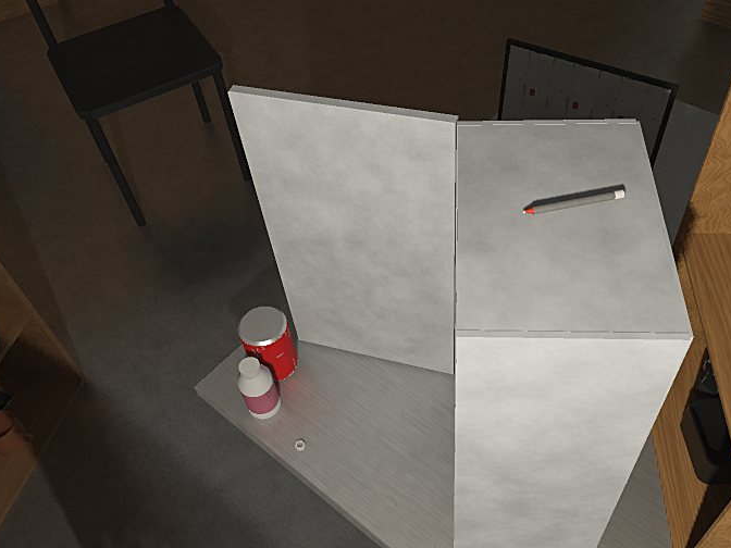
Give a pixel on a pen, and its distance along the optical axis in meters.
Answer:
(575, 202), 0.642 meters

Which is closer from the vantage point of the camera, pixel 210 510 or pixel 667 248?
pixel 667 248

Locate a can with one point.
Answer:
[269,340]

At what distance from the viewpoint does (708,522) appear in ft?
3.059

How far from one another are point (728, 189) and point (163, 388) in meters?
1.535

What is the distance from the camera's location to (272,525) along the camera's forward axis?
1.681m

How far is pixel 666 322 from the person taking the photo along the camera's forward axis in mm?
559

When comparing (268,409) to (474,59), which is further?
(474,59)

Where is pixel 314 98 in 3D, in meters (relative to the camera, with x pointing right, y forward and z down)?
(-0.055, 0.785, -0.192)

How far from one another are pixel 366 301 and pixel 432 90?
5.970 ft

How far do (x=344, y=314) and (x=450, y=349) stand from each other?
0.168m

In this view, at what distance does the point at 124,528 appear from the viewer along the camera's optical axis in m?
1.711

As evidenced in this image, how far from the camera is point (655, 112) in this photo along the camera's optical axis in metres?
1.247

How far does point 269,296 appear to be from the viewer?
2123 millimetres

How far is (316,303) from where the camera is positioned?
3.558 feet

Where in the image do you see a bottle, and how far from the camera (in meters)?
(258,388), 1.039 meters

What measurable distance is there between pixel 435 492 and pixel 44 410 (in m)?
1.327

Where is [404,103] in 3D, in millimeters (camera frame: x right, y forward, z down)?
(144, 2650, -631)

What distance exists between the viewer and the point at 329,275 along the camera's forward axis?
1.017 m
